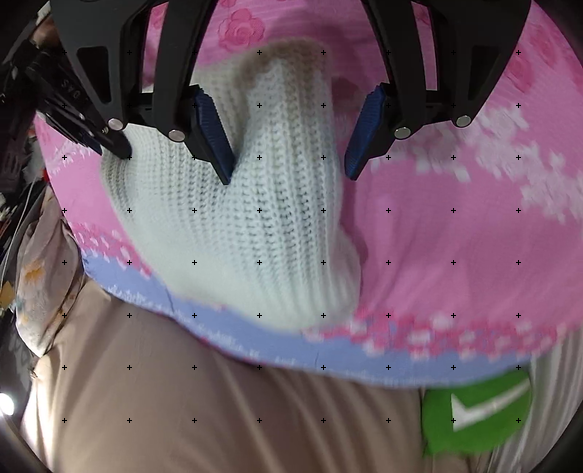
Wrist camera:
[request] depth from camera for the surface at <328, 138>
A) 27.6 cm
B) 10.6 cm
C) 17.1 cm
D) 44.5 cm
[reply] B
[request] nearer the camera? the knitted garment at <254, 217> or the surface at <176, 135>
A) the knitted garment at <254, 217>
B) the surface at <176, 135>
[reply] B
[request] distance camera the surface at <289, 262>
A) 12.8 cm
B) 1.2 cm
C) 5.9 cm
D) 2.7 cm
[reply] A
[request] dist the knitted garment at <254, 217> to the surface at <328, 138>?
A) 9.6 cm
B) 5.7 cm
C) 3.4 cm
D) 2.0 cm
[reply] B
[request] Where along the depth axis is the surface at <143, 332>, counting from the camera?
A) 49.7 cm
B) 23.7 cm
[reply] A
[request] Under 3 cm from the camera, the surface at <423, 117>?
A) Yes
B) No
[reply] B
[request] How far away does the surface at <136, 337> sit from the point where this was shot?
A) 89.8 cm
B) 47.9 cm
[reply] B
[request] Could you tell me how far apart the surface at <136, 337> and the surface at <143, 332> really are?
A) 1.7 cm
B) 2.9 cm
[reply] B
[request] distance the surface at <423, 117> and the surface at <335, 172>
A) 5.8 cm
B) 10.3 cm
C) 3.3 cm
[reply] A
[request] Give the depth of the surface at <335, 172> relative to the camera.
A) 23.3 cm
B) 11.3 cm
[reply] B
